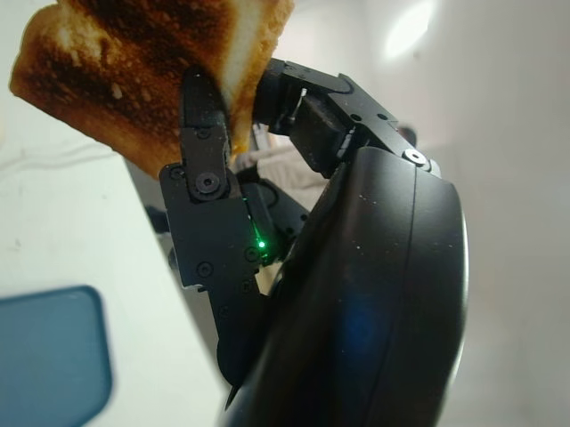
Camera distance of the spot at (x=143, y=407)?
~0.44 m.

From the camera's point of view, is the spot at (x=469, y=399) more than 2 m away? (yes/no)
Yes.

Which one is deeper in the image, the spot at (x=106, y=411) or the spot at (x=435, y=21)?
The spot at (x=435, y=21).

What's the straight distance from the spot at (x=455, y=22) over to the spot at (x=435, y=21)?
~0.15 m.

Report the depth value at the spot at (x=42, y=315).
~0.31 m.

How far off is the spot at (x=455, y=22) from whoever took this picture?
~2.03 m.

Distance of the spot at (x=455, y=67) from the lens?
~2.10 m.

